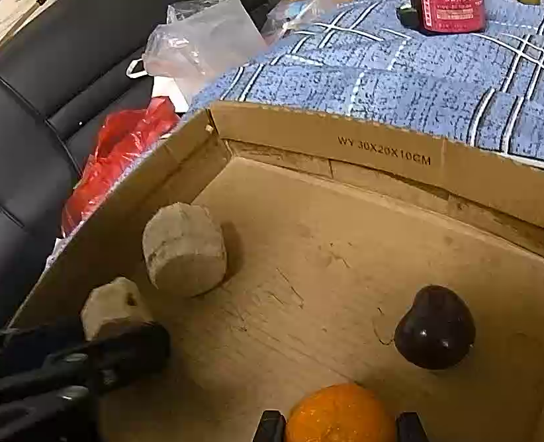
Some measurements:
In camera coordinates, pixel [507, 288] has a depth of 0.13 meters.
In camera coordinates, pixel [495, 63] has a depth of 0.22 meters.
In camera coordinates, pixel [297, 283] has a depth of 0.16 meters.
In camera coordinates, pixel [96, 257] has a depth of 0.19 meters.
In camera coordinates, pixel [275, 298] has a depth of 0.16 meters.
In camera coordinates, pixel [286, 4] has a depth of 0.85 meters.
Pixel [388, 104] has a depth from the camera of 0.20 meters.
